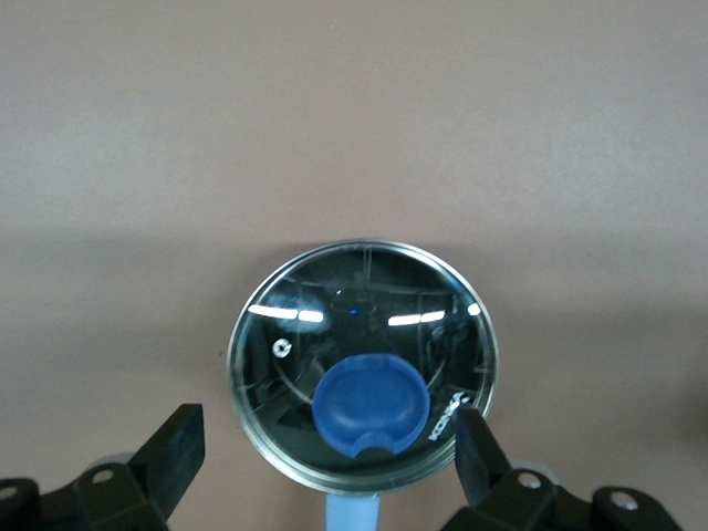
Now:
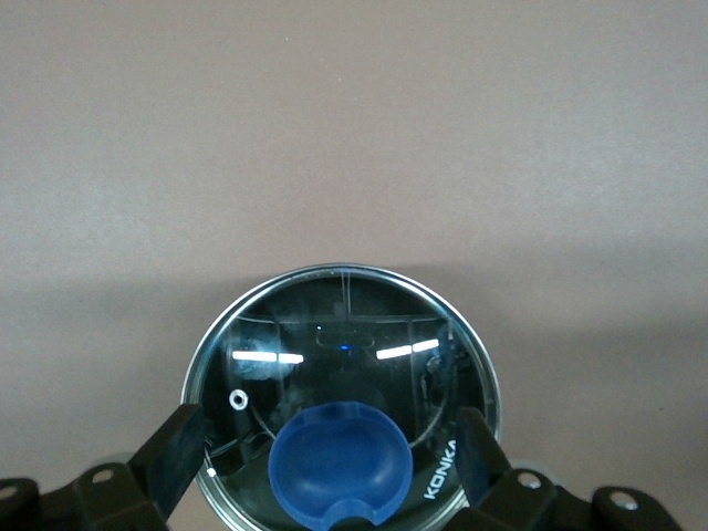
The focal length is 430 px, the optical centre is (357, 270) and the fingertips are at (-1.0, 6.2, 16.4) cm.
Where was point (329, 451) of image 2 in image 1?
[361, 393]
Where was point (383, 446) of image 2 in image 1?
[406, 391]
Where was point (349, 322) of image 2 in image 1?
[366, 289]
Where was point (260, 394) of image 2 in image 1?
[299, 345]
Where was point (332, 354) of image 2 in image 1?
[349, 317]
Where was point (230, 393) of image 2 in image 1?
[274, 342]
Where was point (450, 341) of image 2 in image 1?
[454, 314]
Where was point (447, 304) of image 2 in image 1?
[464, 281]
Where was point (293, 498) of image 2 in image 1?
[329, 428]
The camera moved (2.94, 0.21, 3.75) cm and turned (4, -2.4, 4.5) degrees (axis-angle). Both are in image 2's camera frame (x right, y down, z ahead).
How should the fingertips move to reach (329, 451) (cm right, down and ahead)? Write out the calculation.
Match in image 1: (361, 393)
Lens distortion: small
Without the rotation = (361, 393) rotated by (-4, 2.4, -4.5) degrees = (390, 425)
Disparity in x = 390 − 329 = 61 px
Pixels from centre = 390 − 357 = 33 px
Depth = (focal length × move right − pixels from centre × move ahead) / disparity = (430 × 2.94 − 33 × 3.75) / 61 = (1264.2 − 123.75) / 61 = 1140.45 / 61 = 18.7 cm
Right of the camera = (x − centre x) × depth / focal length = (329 − 357) × 18.7 / 430 = -1.2 cm
Down from the camera = (y − centre y) × depth / focal length = (451 − 270) × 18.7 / 430 = 7.9 cm
Offset = (right, down, depth) − fingertips = (-1.2, 7.9, 18.7) − (-1.0, 6.2, 16.4) = (-0.2, 1.7, 2.3) cm
Between the fingers? no
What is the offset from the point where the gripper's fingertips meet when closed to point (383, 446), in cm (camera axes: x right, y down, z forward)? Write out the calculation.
Match in image 1: (406, 391)
Lens distortion: small
Without the rotation = (406, 391) rotated by (-4, 2.4, -4.5) degrees = (436, 420)
Disparity in x = 436 − 383 = 53 px
Pixels from centre = 436 − 357 = 79 px
Depth = (focal length × move right − pixels from centre × move ahead) / disparity = (430 × 2.94 − 79 × 3.75) / 53 = (1264.2 − 296.25) / 53 = 967.95 / 53 = 18.3 cm
Right of the camera = (x − centre x) × depth / focal length = (383 − 357) × 18.3 / 430 = 1.1 cm
Down from the camera = (y − centre y) × depth / focal length = (446 − 270) × 18.3 / 430 = 7.5 cm
Offset = (right, down, depth) − fingertips = (1.1, 7.5, 18.3) − (-1.0, 6.2, 16.4) = (2.1, 1.3, 1.9) cm
Between the fingers? no
